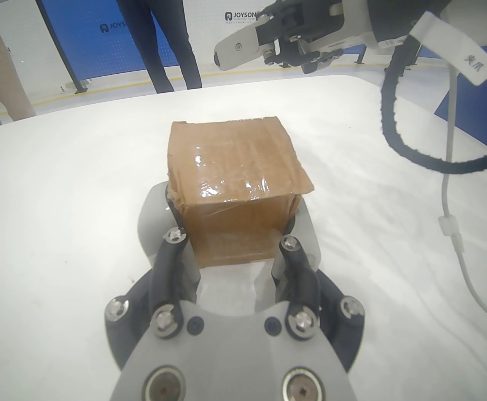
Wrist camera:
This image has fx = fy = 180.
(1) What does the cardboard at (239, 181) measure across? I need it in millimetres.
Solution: Around 76 millimetres, I'd say.
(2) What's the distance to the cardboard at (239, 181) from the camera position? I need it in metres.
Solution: It's roughly 0.096 metres from the lens.
